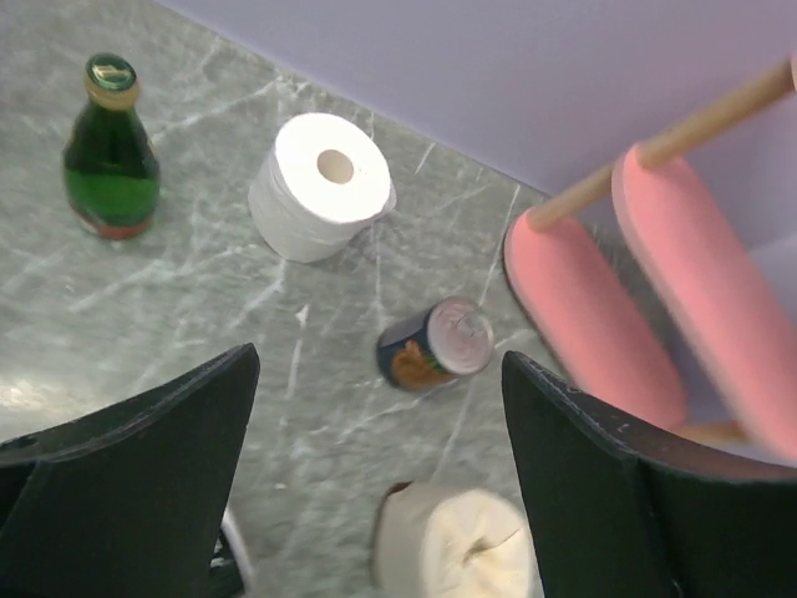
the tin can measured width (centimetres) = 7
the tin can end-to-end length (centimetres) = 12
Euclidean distance the tin can at (438, 345) to the green bottle at (112, 171) (centimetres) = 29
